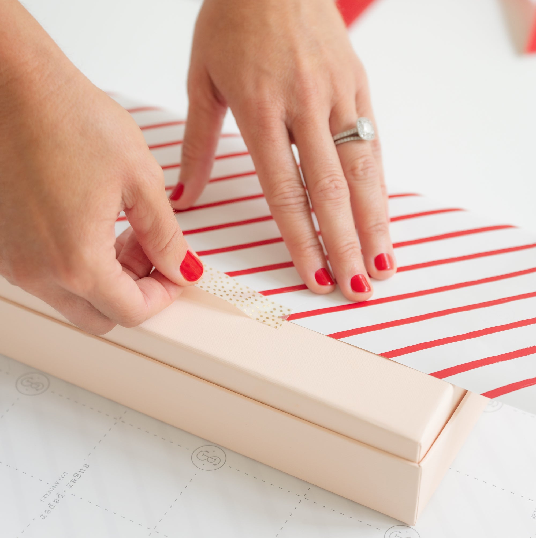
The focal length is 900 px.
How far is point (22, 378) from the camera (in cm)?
40.1
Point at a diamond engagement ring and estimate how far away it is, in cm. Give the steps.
Pixel: (357, 132)
Opposite edges: (334, 140), (373, 126)
Size in pixels = √((373 − 334)² + (140 − 126)²) = 41 px
Physical size ≈ 1.9 cm
Distance from the camera = focal length × physical size / size in pixels = 900 × 1.9 / 41 = 41.7 cm
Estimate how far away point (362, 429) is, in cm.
33.1
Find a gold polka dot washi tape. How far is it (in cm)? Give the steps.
Pixel: (244, 298)
Opposite edges: (203, 276), (285, 320)
Size in pixels = √((285 − 203)² + (320 − 276)²) = 93 px
Physical size ≈ 3.9 cm
Distance from the camera = focal length × physical size / size in pixels = 900 × 3.9 / 93 = 37.7 cm
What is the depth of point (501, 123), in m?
0.543
